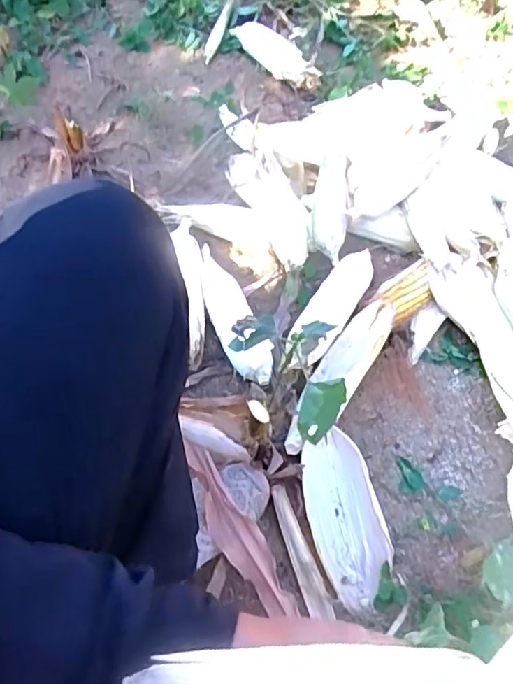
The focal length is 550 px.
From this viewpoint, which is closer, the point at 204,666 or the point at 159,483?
the point at 204,666

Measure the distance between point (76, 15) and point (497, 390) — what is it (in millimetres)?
1091

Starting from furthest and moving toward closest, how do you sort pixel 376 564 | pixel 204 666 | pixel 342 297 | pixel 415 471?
pixel 342 297 → pixel 415 471 → pixel 376 564 → pixel 204 666

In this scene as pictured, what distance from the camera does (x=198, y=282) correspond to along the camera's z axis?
2.478 ft

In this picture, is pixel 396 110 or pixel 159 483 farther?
pixel 396 110

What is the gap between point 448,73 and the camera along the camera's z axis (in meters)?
1.101

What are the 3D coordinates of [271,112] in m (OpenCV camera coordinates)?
(0.028, -0.422, 1.007)

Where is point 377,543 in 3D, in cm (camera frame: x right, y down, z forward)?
(13.6, 22.5, 61.1)

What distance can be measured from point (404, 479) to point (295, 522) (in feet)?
0.494

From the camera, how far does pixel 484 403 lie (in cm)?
72.0

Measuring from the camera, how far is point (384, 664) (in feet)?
0.858

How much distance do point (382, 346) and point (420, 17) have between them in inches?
32.17

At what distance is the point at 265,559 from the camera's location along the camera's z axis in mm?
562

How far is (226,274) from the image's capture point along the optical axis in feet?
2.578

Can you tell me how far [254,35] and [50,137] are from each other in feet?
1.527

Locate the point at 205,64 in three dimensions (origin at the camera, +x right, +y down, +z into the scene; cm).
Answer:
(-9.9, -54.3, 107.0)

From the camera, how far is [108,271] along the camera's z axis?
354 mm

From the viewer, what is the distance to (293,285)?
76.9 cm

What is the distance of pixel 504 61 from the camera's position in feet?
3.707

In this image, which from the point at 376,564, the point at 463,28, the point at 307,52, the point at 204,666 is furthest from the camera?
the point at 463,28

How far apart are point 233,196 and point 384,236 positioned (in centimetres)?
24.3

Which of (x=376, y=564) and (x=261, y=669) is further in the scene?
(x=376, y=564)

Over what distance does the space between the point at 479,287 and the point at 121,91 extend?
723 mm
